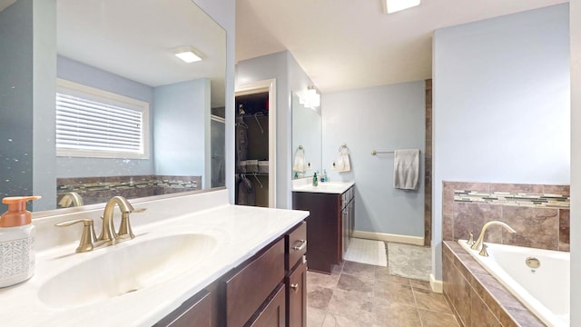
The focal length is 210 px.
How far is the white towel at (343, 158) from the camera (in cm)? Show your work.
Endpoints: (343, 148), (343, 172)
Physical size ~ 36.2 cm
Apparent size = 172 - 148 = 24 px
Depth = focal length * physical size / apparent size = 210 * 36.2 / 24 = 316.8 cm
